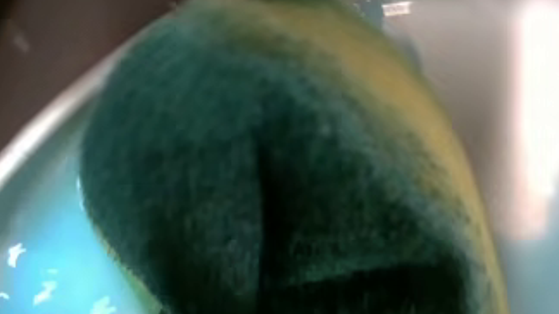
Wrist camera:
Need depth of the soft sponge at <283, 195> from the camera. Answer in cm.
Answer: roughly 7.8 centimetres
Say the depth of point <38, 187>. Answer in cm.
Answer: roughly 8.7 centimetres
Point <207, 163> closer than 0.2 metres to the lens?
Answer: yes
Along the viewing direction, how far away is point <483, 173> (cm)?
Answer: roughly 11.3 centimetres
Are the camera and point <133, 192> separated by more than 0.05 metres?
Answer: yes
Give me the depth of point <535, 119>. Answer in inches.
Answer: roughly 4.4 inches
